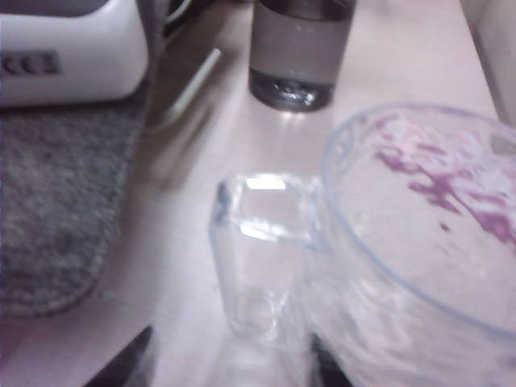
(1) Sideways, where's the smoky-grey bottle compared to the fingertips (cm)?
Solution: right 3.1cm
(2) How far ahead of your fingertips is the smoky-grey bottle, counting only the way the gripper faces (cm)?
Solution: 19.8cm
